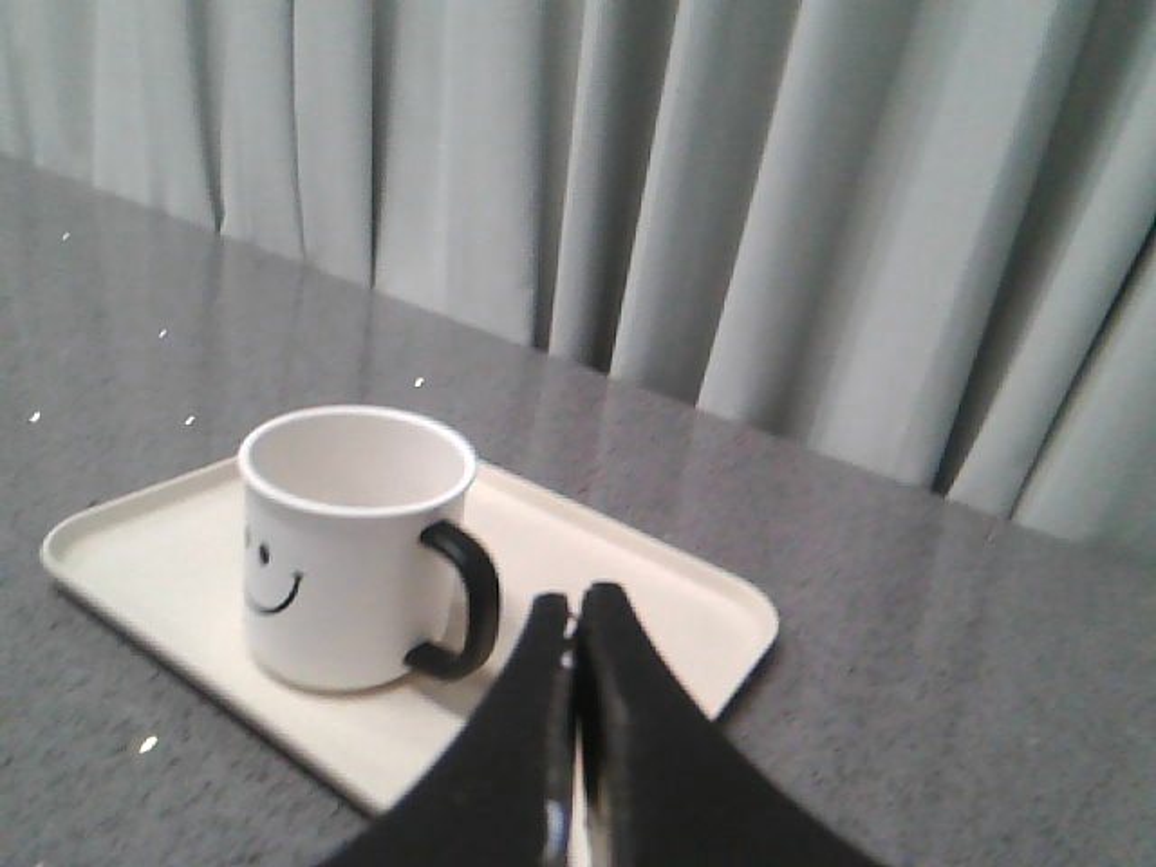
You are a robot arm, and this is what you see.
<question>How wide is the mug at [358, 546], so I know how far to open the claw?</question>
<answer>Approximately 9.4 centimetres.</answer>
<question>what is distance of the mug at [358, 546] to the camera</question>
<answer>I'd estimate 32.5 centimetres.</answer>
